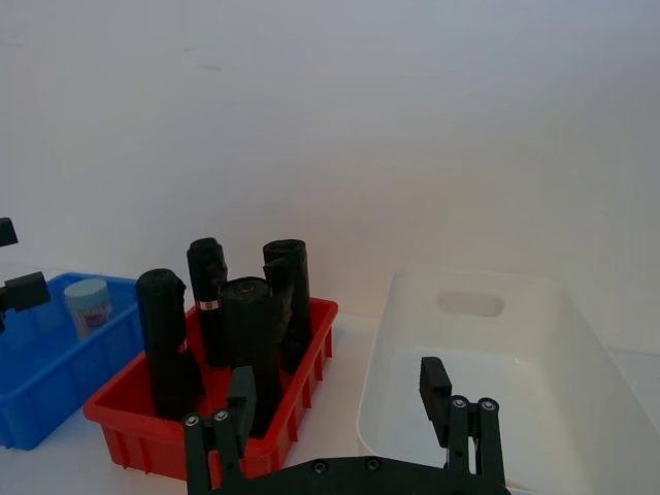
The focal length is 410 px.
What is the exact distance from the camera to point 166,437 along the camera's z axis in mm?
322

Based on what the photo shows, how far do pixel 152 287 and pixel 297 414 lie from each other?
0.611 ft

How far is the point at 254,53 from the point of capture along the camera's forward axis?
52.3cm

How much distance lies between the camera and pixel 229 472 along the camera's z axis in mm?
124

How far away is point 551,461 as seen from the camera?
1.209 ft

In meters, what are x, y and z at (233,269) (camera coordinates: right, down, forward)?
(-0.154, 0.035, 0.659)

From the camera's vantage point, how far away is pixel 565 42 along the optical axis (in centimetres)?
42.8

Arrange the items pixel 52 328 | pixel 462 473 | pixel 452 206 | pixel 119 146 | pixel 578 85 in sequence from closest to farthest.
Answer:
1. pixel 462 473
2. pixel 578 85
3. pixel 452 206
4. pixel 52 328
5. pixel 119 146

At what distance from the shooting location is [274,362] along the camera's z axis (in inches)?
14.75

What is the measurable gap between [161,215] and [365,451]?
52.7 centimetres

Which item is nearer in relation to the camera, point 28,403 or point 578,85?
point 28,403

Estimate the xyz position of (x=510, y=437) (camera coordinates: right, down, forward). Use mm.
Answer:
(179, 187, 396)

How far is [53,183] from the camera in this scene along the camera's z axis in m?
0.69

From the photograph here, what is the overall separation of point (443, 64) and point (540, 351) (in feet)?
1.16

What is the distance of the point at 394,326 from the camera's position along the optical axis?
501 millimetres

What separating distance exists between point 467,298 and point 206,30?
481 millimetres

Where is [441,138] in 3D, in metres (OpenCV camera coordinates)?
(0.139, -0.135, 0.498)

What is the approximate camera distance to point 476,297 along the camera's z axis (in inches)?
19.48

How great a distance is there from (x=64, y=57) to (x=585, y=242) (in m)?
0.77

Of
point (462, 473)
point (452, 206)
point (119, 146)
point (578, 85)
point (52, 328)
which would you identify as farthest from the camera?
point (119, 146)

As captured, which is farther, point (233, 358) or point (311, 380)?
point (311, 380)

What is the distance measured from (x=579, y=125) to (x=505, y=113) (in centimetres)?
8.0

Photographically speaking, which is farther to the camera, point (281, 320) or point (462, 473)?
point (281, 320)
